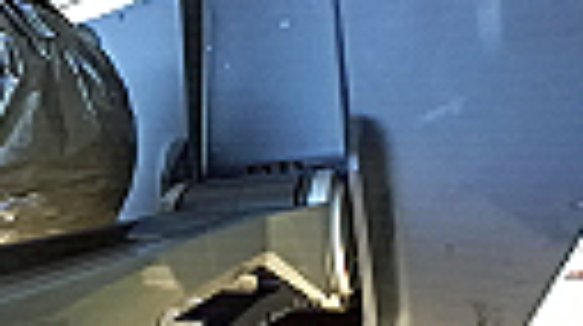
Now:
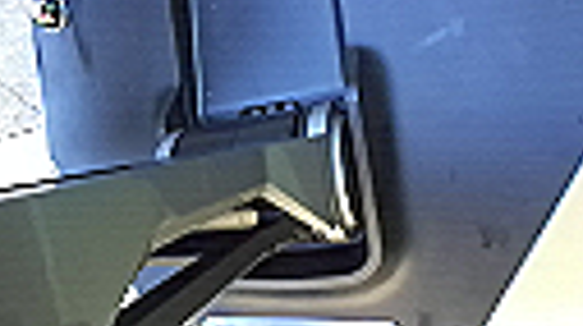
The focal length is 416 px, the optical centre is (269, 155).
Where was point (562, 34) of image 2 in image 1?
[556, 121]
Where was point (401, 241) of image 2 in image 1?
[396, 311]
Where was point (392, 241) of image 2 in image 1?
[387, 310]
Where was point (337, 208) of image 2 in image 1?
[333, 278]
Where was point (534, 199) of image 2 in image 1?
[529, 279]
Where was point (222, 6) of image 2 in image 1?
[233, 67]
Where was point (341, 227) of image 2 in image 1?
[337, 296]
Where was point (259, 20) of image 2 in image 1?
[268, 82]
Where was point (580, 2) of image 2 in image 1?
[573, 92]
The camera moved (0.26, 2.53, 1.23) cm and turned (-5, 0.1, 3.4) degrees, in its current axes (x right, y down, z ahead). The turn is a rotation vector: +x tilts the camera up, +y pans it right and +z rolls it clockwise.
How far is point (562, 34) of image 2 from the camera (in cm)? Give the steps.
Match in image 1: (556, 121)
Lens distortion: small
Without the rotation = (556, 121) rotated by (5, -0.1, -3.4) degrees = (555, 67)
Disparity in y = 67 − 34 = 33 px
Pixels from centre = 67 − 155 = -88 px
Depth = (focal length × move down − pixels from centre × move ahead) / disparity = (416 × 2.53 − (-88) × 1.23) / 33 = (1052.48 − (-108.24)) / 33 = 1160.72 / 33 = 35.2 cm
